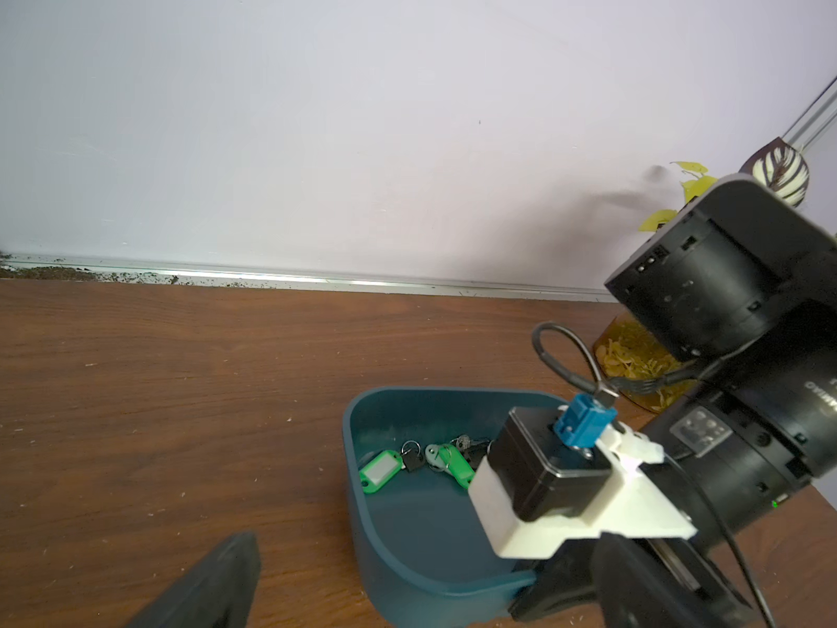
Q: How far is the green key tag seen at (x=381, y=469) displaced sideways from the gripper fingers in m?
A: left: 0.031 metres
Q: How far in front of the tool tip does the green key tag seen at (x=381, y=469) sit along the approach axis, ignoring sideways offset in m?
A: 0.157 metres
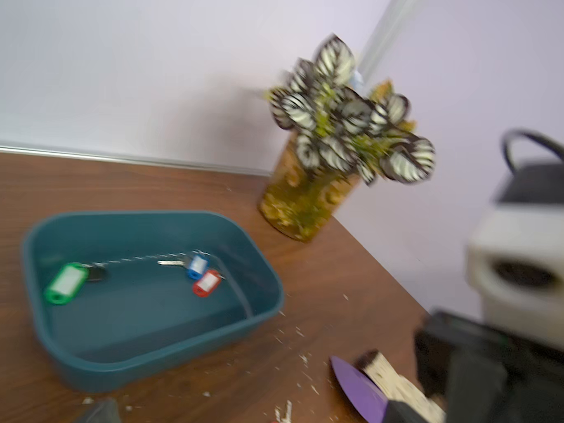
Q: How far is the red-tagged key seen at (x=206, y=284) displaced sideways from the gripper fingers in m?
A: left: 0.049 metres
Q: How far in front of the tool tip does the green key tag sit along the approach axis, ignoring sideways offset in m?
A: 0.167 metres
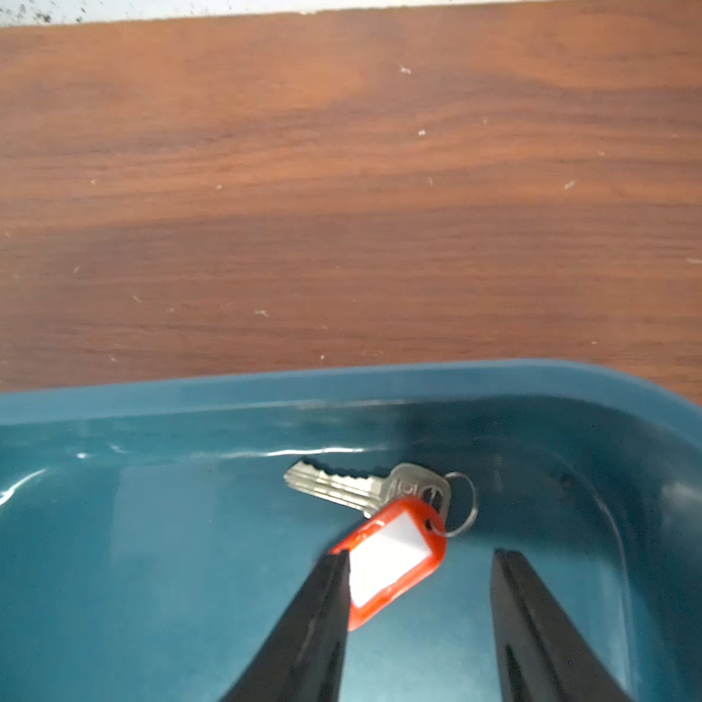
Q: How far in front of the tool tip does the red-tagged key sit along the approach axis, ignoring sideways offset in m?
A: 0.019 metres
